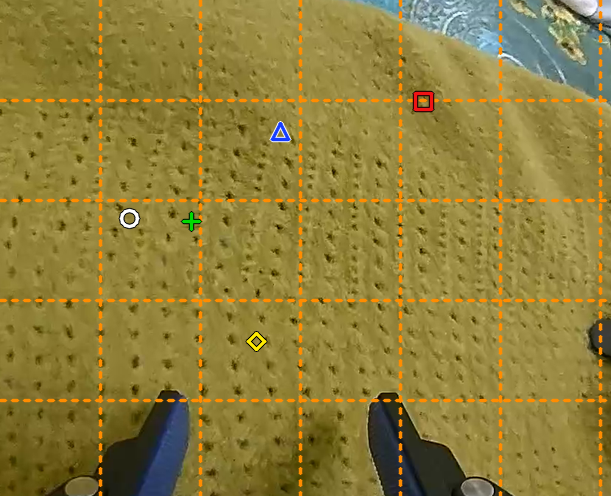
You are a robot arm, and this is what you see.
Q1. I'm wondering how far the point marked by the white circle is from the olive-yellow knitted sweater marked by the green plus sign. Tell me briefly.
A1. Just about 19 millimeters.

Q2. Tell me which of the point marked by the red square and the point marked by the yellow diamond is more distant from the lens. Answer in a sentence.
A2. It's the point marked by the red square.

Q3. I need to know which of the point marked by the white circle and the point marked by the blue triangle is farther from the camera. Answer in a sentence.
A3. The point marked by the blue triangle is the farther one.

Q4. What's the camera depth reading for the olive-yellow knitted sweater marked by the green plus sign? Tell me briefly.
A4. 133 millimeters from the camera.

